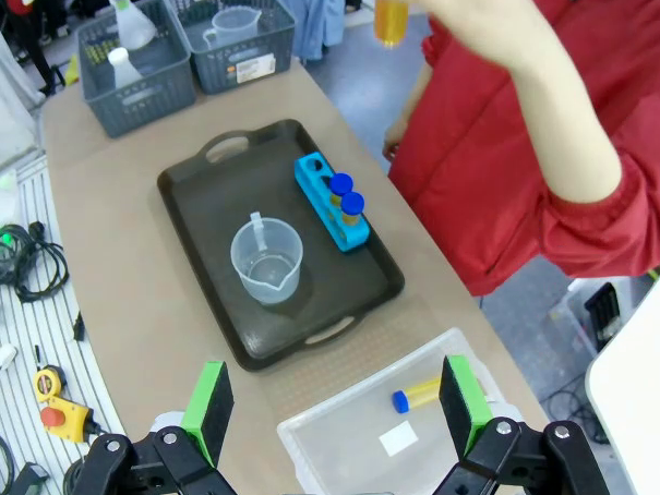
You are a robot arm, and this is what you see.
distance camera to the white basket at [342, 423]: 1.8 feet.
the spot at pixel [297, 157] depth (from camera): 2.4 feet.
the spot at pixel [419, 35] z-depth: 7.7 feet.
closest between the spot at pixel [26, 146] and the spot at pixel [369, 48]: The spot at pixel [26, 146].
distance from camera to the spot at pixel [409, 36]: 7.6 feet.
distant one of the spot at pixel [546, 388], the spot at pixel [95, 34]: The spot at pixel [546, 388].
